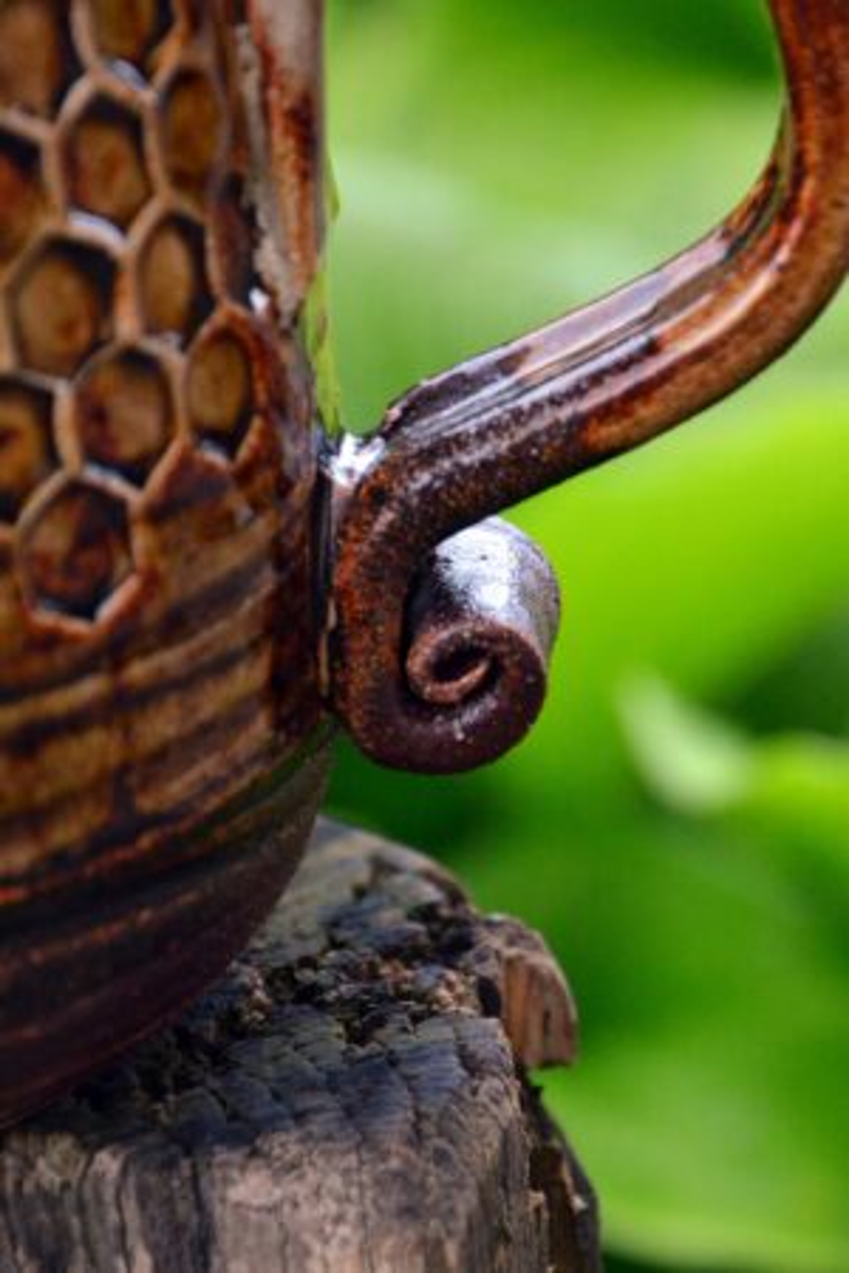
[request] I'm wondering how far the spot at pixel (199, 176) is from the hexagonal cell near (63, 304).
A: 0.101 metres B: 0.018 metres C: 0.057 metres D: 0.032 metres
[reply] B
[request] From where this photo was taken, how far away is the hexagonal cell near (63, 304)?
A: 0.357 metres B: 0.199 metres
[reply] A
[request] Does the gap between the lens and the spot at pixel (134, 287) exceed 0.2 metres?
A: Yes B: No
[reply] A
